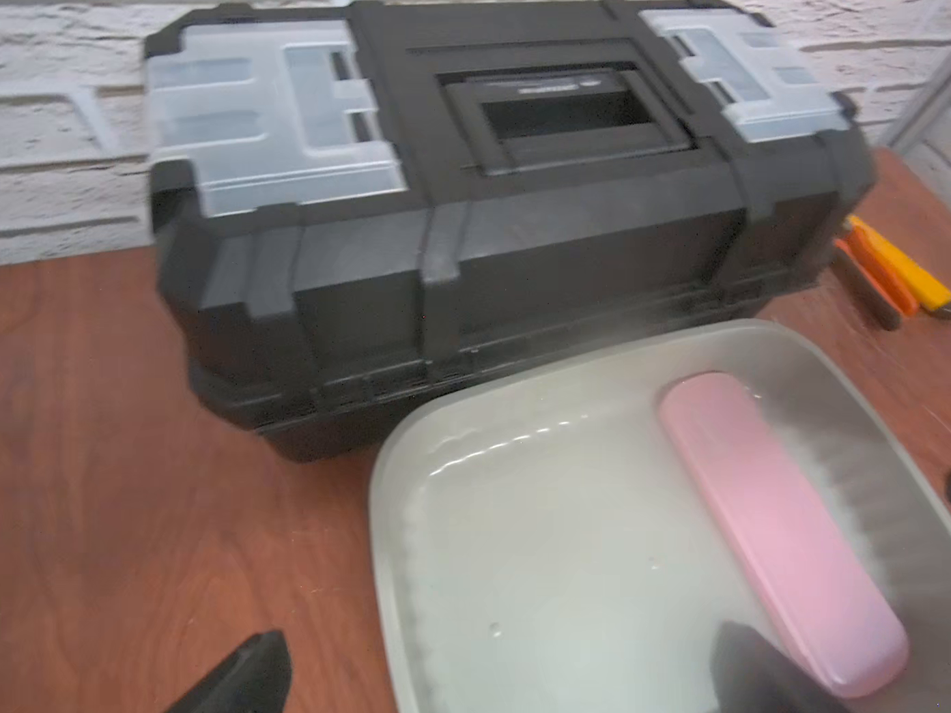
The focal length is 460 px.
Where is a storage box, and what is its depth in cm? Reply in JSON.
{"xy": [453, 194], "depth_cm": 20.2}
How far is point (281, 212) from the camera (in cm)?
18.4
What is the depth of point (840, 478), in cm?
34.9
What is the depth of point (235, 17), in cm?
24.0
